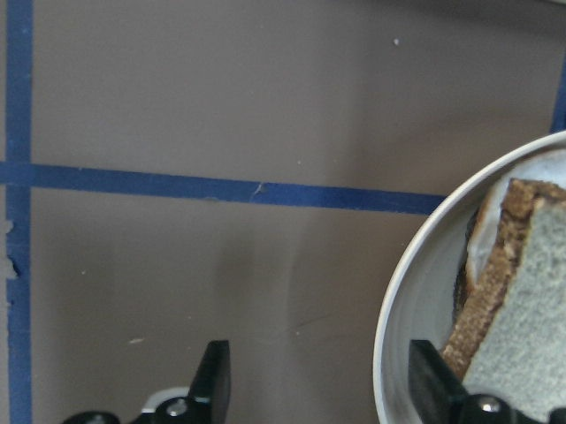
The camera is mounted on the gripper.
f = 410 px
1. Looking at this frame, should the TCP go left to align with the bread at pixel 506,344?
no
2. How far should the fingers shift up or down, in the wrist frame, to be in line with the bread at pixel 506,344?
0.5 cm up
